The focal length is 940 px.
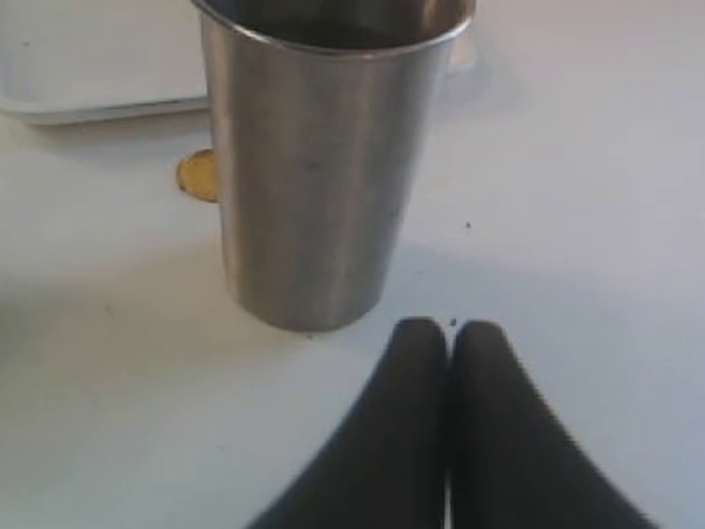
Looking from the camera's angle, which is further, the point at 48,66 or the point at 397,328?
the point at 48,66

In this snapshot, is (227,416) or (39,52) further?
(39,52)

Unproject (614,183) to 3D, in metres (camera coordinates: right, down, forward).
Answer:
(0.124, -0.038, 0.439)

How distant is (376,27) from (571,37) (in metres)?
0.27

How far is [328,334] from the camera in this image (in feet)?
1.15

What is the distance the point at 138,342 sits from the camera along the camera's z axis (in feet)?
1.13

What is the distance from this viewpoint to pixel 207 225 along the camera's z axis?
1.286 feet

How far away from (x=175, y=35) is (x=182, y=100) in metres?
0.08

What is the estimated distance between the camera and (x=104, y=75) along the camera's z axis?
465 millimetres

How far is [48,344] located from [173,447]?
0.06 m

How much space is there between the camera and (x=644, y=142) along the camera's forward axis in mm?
468

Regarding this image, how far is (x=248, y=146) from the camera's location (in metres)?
0.28

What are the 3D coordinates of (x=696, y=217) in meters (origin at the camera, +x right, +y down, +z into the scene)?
(0.158, -0.021, 0.424)

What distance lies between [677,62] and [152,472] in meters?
0.39

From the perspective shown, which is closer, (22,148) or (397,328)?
(397,328)

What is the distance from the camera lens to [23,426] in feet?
1.03

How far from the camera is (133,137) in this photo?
434 millimetres
